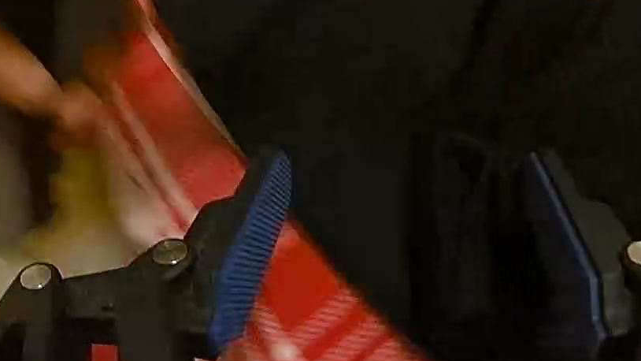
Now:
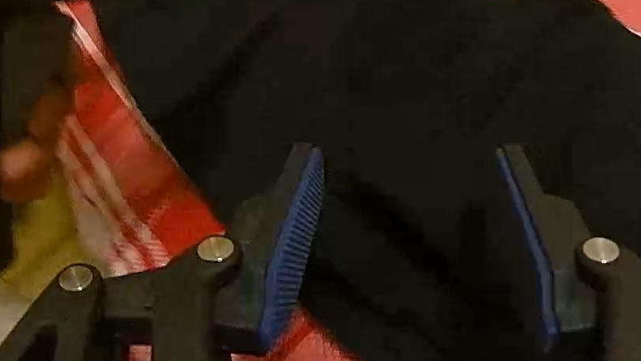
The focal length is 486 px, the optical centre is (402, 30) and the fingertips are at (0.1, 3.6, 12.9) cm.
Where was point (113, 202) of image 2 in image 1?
[149, 158]
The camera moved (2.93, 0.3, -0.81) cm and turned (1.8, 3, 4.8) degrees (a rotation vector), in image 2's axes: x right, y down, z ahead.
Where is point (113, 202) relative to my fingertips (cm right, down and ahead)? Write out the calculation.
In image 1: (149, 158)
Lens distortion: too large to triangulate
Estimated depth: about 20.8 cm
Right of the camera: about -15.0 cm
Down from the camera: about 8.9 cm
Offset = (right, down, depth) - fingertips = (-15.0, 8.9, 20.8) - (0.1, 3.6, 12.9) = (-15.1, 5.3, 7.9) cm
If I closed now, would that point be between the fingertips? no
